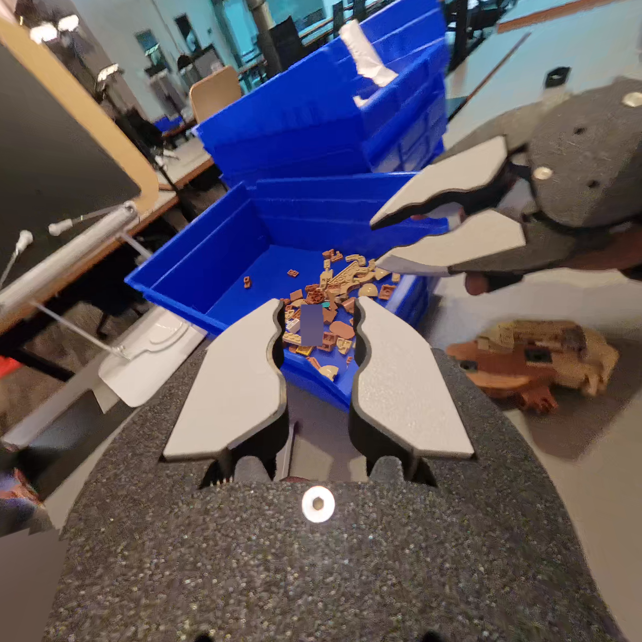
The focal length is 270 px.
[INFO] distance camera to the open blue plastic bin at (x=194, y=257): 36.1 cm.
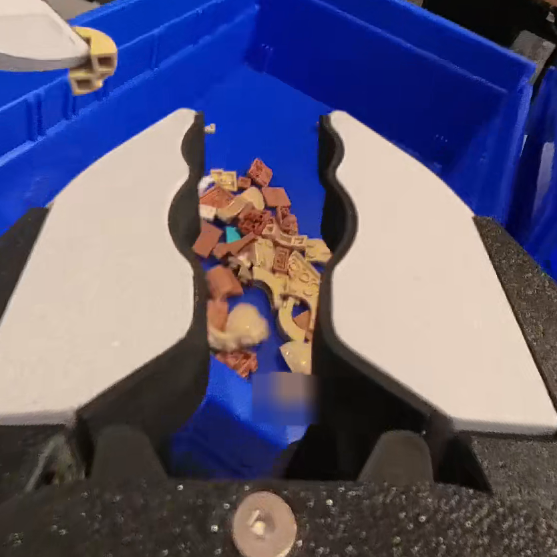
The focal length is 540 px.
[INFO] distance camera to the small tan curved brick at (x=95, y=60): 15.7 cm.
